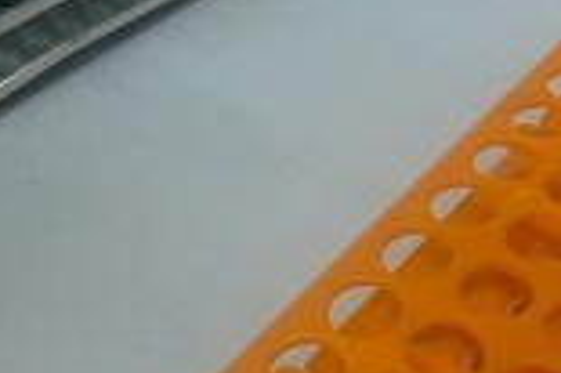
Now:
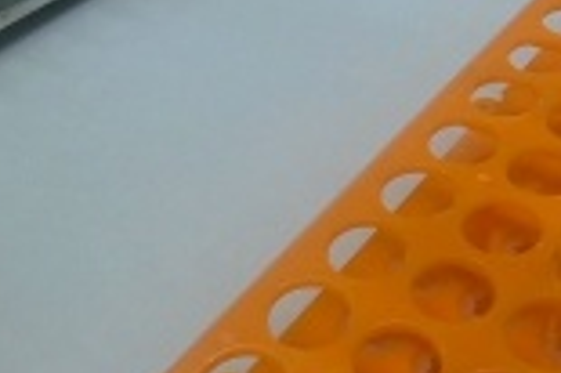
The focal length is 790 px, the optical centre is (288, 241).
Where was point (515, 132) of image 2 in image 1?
[553, 152]
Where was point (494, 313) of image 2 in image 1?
[532, 311]
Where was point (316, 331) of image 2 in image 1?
[372, 323]
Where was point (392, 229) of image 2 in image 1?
[440, 237]
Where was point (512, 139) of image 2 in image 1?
[550, 158]
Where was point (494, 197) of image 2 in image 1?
[533, 210]
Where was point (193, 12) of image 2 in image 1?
[249, 40]
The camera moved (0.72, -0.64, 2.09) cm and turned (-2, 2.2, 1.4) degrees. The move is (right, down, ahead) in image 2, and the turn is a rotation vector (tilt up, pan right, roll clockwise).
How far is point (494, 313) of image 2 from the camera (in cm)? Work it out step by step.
Match in image 1: (532, 311)
Lens distortion: small
With the camera's turn undone = (532, 311) rotated by (2, -2.2, -1.4) degrees = (500, 277)
Parallax in y = 277 - 313 = -36 px
Pixels from centre = 277 - 241 = 36 px
Depth = (focal length × move down - pixels from centre × move ahead) / parallax = (790 × (-0.64) - 36 × 2.09) / (-36) = (-505.6 - 75.24) / (-36) = -580.84 / (-36) = 16.1 cm
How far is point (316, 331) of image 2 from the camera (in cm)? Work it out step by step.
Match in image 1: (372, 323)
Lens distortion: small
With the camera's turn undone = (372, 323) rotated by (2, -2.2, -1.4) degrees = (343, 293)
Parallax in y = 293 - 331 = -38 px
Pixels from centre = 293 - 241 = 52 px
Depth = (focal length × move down - pixels from centre × move ahead) / parallax = (790 × (-0.64) - 52 × 2.09) / (-38) = (-505.6 - 108.68) / (-38) = -614.28 / (-38) = 16.2 cm
